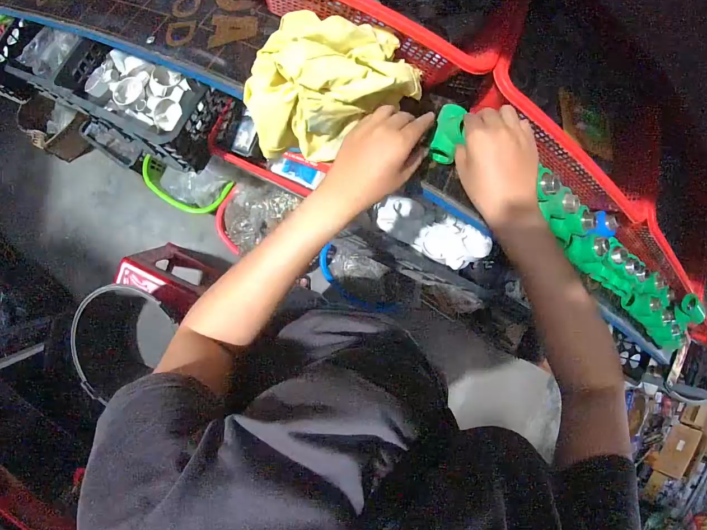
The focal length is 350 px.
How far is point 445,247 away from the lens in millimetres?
626

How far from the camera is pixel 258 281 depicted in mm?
305

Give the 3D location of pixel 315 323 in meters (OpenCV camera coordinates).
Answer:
(-0.045, 0.068, 0.399)

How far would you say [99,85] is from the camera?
20.19 inches

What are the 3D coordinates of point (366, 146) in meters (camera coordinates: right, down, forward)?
(0.011, -0.105, 0.293)

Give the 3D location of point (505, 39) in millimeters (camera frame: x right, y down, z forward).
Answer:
(150, -223, 263)

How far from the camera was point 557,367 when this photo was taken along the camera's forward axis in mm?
292

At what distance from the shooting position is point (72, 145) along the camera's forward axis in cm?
92.7

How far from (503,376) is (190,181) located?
154.0 cm

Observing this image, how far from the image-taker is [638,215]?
1.017ft

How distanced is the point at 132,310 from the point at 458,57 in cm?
82.9

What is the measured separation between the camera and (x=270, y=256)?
0.308 meters

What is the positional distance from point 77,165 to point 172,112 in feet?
2.853

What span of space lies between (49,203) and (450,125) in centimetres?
148.3

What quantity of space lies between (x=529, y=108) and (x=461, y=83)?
0.444ft

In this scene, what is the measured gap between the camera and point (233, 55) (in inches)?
12.77

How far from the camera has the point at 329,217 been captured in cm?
30.3
